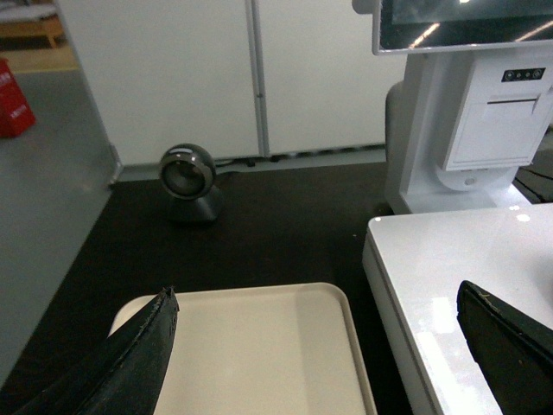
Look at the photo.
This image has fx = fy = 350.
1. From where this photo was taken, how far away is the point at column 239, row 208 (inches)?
25.0 in.
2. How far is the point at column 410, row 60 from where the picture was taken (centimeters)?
46.5 cm.
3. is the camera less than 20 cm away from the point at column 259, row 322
No.
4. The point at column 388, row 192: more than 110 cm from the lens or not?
No.
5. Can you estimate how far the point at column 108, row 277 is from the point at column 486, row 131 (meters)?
0.562 m.
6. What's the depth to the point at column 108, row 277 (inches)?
20.4 in.
